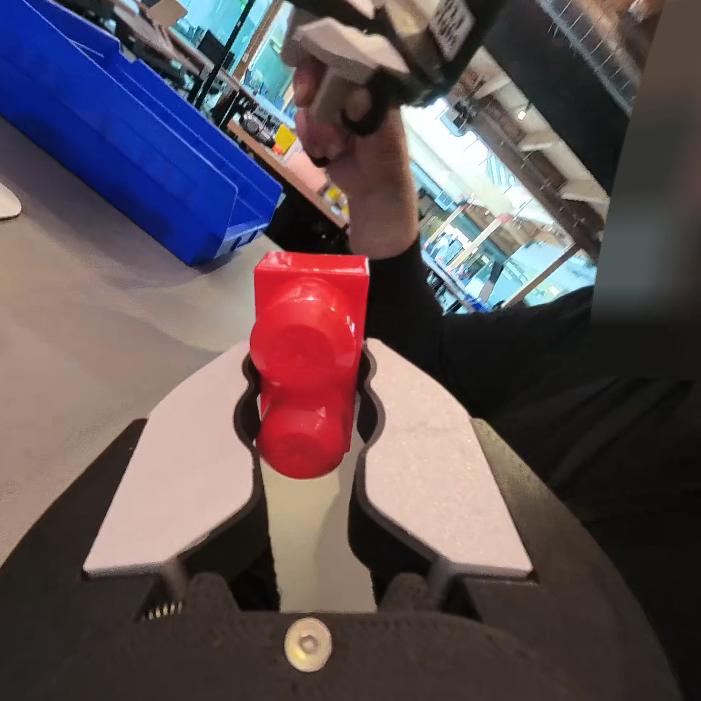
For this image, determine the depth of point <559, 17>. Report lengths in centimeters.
Estimated at 321.3 cm.
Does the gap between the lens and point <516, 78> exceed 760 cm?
no
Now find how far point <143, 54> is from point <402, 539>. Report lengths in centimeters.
approx 370.8 cm
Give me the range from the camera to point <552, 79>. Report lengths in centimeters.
The depth is 377.7 cm.
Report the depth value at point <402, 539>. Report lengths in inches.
It's roughly 2.5 in from the lens.
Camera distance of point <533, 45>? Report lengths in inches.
Estimated at 144.1 in.
